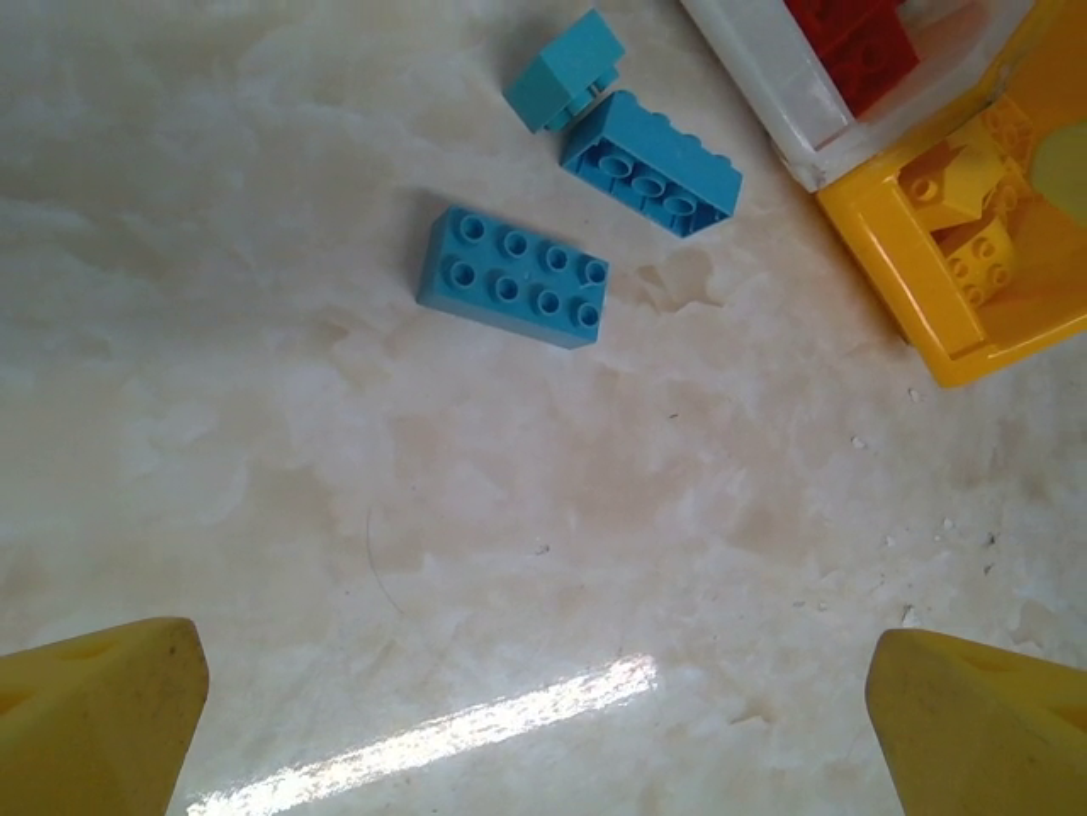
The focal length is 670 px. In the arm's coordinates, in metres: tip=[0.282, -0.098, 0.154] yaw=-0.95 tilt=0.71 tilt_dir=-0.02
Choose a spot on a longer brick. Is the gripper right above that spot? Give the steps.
Longer brick: at (651, 162)
Going straight down, the gripper lands at: (339, 551)
Error right in the picture ≈ 0.099 m
Error up in the picture ≈ 0.139 m
Picture right, in the arm's axes = (cos(yaw), sin(yaw)) = (cos(-0.95), sin(-0.95)) = (0.582, -0.813)
Picture up, in the arm's axes = (-sin(yaw), cos(yaw)) = (0.813, 0.582)
Move = error right · picture right + error up · picture up = 0.099 · (0.582, -0.813) + 0.139 · (0.813, 0.582) = (0.171, 0.000) m
New position = tip + move = (0.282, -0.098) + (0.171, 0.000) = (0.453, -0.098) m
Length of the move = √(0.171² + 0.000²) = 0.171 m
Lined up (within 0.02 m)? 0.171 ≥ 0.02, so no
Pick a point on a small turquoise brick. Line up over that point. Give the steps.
Small turquoise brick: at (566, 70)
Going straight down, the gripper lands at: (339, 551)
Error right in the picture ≈ 0.064 m
Error up in the picture ≈ 0.164 m
Picture right, in the arm's axes = (cos(yaw), sin(yaw)) = (cos(-0.95), sin(-0.95)) = (0.582, -0.813)
Picture up, in the arm's axes = (-sin(yaw), cos(yaw)) = (0.813, 0.582)
Move = error right · picture right + error up · picture up = 0.064 · (0.582, -0.813) + 0.164 · (0.813, 0.582) = (0.171, 0.043) m
New position = tip + move = (0.282, -0.098) + (0.171, 0.043) = (0.453, -0.055) m
Length of the move = √(0.171² + 0.043²) = 0.176 m
Lined up already (within 0.02 m)? 0.176 ≥ 0.02, so no
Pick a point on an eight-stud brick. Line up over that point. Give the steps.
Eight-stud brick: at (513, 277)
Going straight down, the gripper lands at: (339, 551)
Error right in the picture ≈ 0.051 m
Error up in the picture ≈ 0.092 m
Picture right, in the arm's axes = (cos(yaw), sin(yaw)) = (cos(-0.95), sin(-0.95)) = (0.582, -0.813)
Picture up, in the arm's axes = (-sin(yaw), cos(yaw)) = (0.813, 0.582)
Move = error right · picture right + error up · picture up = 0.051 · (0.582, -0.813) + 0.092 · (0.813, 0.582) = (0.104, 0.012) m
New position = tip + move = (0.282, -0.098) + (0.104, 0.012) = (0.386, -0.086) m
Length of the move = √(0.104² + 0.012²) = 0.105 m
Lined up already (within 0.02 m)? 0.105 ≥ 0.02, so no
